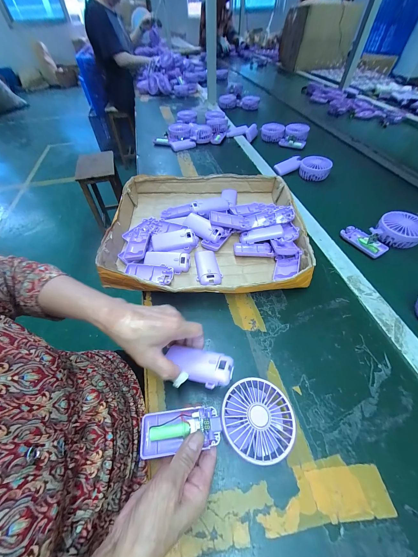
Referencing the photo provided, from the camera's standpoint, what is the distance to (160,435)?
25.3 cm

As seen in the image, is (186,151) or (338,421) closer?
(338,421)

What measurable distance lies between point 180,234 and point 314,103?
58.35 inches

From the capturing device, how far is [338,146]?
32.29 inches

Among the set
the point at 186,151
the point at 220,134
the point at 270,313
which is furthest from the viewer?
the point at 220,134

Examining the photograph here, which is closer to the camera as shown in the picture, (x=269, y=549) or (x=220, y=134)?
(x=269, y=549)

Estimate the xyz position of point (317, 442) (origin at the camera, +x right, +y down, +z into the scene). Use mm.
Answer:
(139, 211, 273)

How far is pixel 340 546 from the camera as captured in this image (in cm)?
22.1

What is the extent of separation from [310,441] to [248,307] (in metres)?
0.20

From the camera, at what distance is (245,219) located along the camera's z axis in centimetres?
51.3

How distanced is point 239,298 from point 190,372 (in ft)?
0.58

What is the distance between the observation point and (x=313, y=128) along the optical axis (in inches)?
35.92

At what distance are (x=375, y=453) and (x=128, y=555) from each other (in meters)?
0.29

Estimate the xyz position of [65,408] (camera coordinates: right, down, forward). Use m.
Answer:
(-0.163, 0.147, 0.235)

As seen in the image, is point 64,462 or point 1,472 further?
point 64,462

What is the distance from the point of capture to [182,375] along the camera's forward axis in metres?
0.26

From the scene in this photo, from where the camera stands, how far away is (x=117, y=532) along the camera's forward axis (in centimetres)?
18.7

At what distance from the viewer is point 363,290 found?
41.1 cm

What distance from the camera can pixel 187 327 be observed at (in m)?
0.27

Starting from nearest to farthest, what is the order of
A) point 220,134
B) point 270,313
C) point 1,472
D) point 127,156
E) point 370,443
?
point 1,472
point 370,443
point 270,313
point 220,134
point 127,156

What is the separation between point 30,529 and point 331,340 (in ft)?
1.33

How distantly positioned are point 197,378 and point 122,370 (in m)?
0.25

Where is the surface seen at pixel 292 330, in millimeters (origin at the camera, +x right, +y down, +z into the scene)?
(143, 89, 365)
